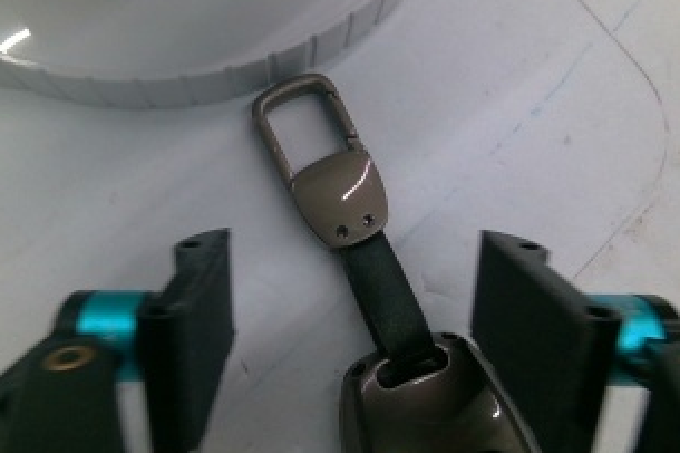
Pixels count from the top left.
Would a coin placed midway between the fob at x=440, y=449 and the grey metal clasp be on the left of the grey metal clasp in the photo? No
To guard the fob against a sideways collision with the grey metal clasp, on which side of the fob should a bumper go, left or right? Left
